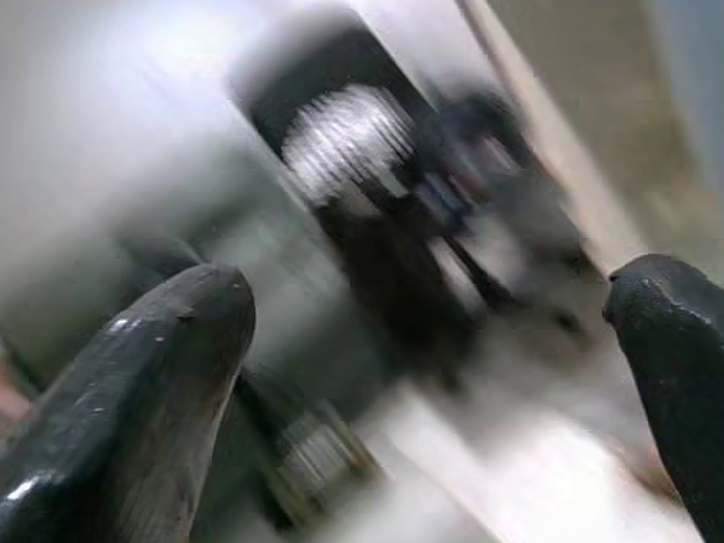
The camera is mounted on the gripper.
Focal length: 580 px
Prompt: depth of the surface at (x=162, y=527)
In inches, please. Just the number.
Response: 2.8

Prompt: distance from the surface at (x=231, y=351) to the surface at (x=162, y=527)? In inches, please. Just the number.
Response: 1.1

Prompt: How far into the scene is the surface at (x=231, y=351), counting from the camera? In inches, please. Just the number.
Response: 3.6

